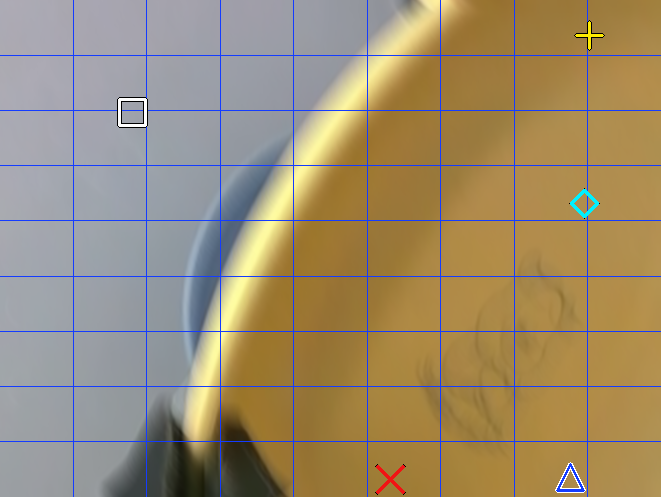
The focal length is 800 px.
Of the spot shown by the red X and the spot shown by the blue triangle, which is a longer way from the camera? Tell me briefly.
That would be the spot shown by the blue triangle.
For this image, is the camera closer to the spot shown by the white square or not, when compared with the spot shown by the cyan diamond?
No
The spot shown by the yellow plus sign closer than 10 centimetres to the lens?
No
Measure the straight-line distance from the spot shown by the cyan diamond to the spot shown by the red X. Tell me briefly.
Estimated: 7.8 centimetres.
